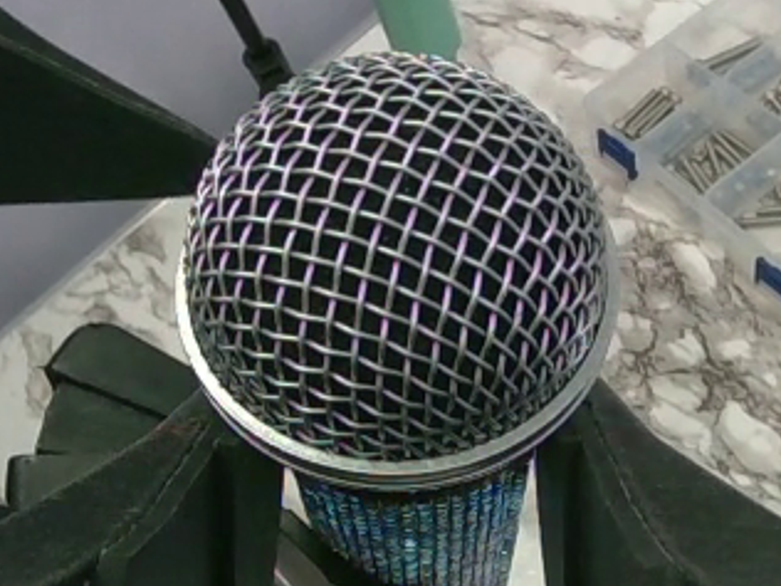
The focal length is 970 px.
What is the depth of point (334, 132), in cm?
9.8
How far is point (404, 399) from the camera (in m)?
0.096
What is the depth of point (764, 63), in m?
0.569
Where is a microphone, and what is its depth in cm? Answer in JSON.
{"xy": [401, 270], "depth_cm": 9.3}
